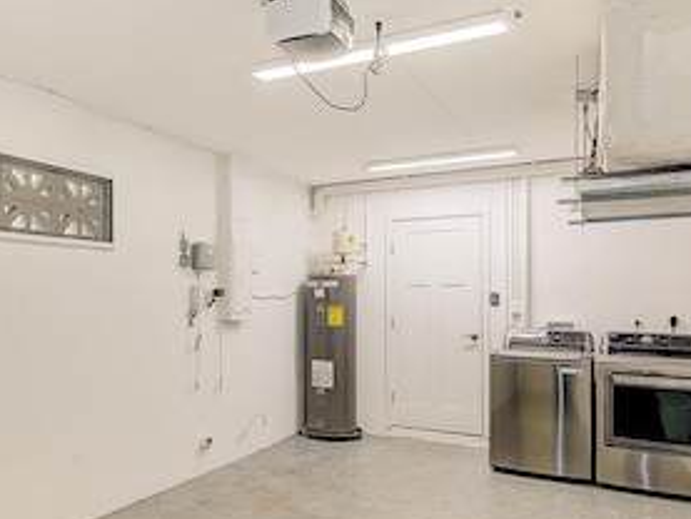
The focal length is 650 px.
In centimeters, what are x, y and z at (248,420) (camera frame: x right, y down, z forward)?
(-85, 138, 547)

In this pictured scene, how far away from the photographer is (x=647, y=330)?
6006 millimetres

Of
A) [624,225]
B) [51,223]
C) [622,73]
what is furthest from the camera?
[624,225]

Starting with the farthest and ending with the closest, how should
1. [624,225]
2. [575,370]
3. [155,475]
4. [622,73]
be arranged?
[624,225] > [575,370] > [155,475] > [622,73]

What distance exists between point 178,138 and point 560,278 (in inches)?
138

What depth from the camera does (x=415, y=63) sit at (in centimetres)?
357

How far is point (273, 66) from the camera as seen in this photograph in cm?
330

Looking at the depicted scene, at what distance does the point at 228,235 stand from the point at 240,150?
68cm

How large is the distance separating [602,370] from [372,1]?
3348 mm

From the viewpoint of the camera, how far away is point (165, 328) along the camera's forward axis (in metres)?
4.37

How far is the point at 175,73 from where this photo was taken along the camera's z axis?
3.38 m

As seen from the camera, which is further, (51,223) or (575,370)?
(575,370)

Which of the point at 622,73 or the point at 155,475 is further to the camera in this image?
the point at 155,475

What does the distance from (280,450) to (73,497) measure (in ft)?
8.12

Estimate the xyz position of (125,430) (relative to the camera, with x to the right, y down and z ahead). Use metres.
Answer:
(-1.40, 1.09, 3.91)

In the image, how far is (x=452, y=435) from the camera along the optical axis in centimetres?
642

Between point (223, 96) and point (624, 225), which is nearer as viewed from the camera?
point (223, 96)

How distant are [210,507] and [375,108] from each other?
2.69 m

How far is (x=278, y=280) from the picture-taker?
613cm

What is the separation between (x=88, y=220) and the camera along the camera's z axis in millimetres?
3722

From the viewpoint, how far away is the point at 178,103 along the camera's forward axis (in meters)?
3.89

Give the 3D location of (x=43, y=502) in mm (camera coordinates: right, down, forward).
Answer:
(-1642, 1333, 3197)

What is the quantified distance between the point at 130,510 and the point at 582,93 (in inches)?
140
